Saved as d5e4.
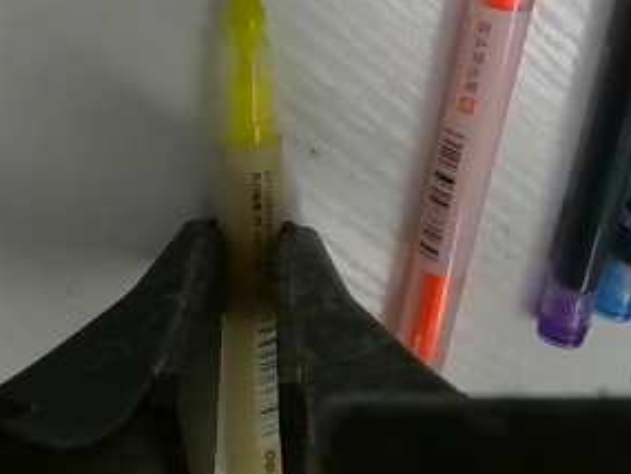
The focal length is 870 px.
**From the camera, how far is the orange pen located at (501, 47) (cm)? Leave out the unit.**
13.6

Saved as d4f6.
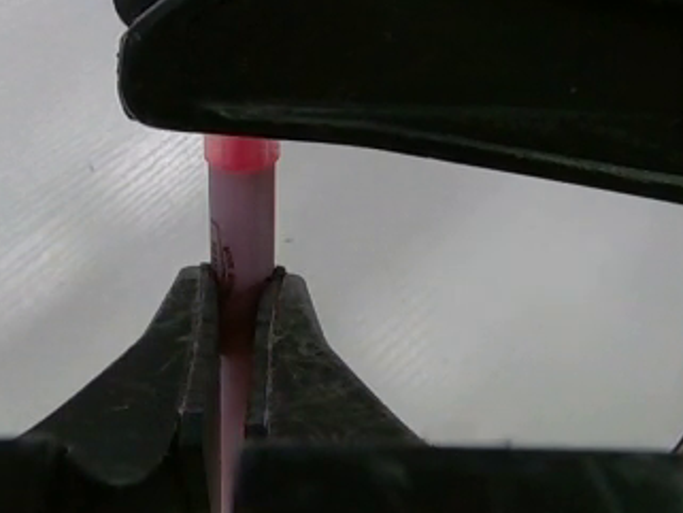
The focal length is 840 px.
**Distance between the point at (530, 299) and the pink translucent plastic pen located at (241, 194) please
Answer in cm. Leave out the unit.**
30.4

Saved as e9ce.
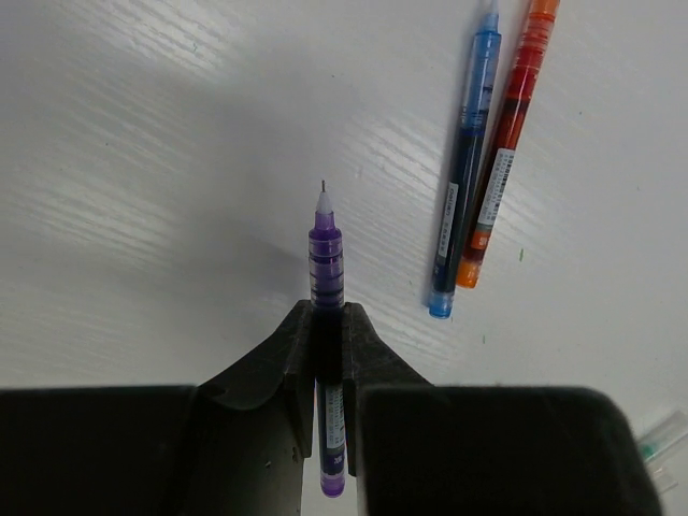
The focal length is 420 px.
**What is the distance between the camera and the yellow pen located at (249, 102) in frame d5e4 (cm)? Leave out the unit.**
13.3

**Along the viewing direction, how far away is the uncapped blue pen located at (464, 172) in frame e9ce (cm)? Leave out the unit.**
15.7

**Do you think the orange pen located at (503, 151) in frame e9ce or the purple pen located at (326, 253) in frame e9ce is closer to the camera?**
purple pen

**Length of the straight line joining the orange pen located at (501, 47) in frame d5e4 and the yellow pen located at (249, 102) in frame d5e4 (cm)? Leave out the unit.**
4.1

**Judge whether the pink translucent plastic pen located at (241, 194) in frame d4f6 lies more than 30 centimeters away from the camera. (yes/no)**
no

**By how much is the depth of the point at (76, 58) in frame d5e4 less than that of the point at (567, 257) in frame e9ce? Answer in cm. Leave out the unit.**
6.3

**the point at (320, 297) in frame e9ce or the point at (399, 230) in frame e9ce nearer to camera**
point at (320, 297) in frame e9ce

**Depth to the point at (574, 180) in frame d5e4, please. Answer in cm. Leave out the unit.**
15.9

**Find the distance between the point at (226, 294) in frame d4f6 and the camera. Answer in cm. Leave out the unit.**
13.3

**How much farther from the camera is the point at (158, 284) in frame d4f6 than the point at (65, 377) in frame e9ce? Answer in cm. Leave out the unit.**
18.5

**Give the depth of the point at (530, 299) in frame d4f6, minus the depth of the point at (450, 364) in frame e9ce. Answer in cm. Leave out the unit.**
21.9

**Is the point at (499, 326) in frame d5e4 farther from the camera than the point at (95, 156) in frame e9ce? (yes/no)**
yes

